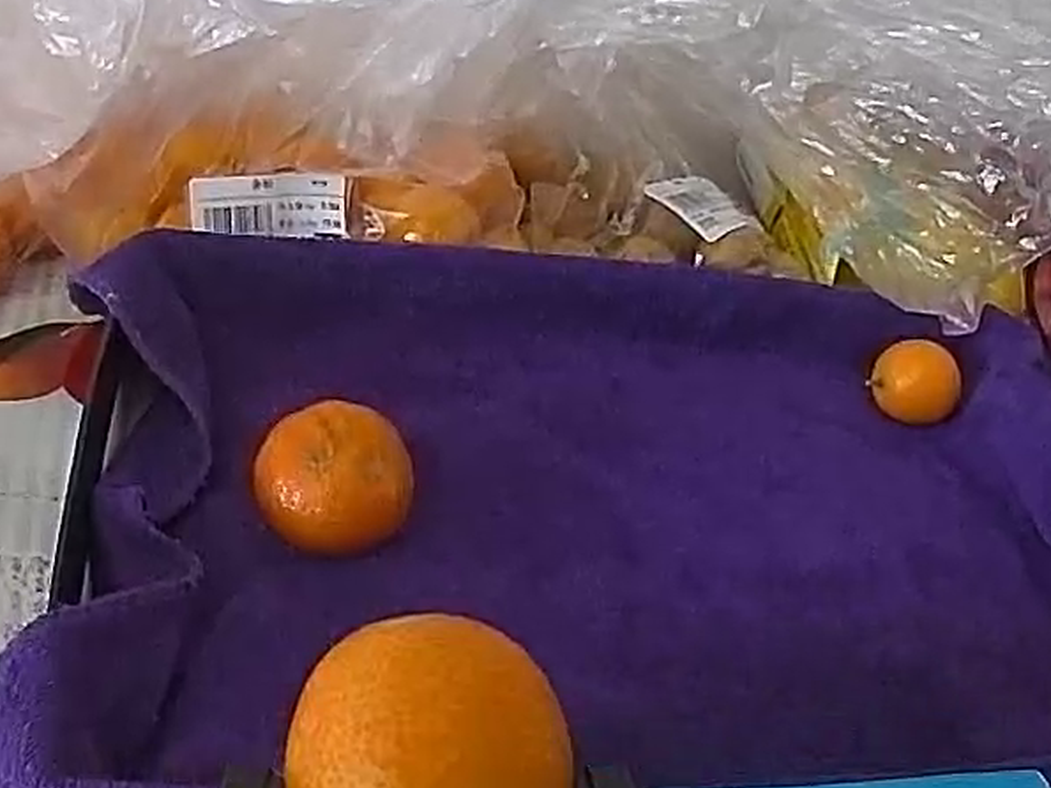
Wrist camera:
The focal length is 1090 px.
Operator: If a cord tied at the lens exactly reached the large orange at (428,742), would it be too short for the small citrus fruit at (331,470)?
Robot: yes
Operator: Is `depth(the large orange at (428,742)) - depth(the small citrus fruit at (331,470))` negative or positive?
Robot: negative
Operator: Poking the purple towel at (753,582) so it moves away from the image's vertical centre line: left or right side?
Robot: left
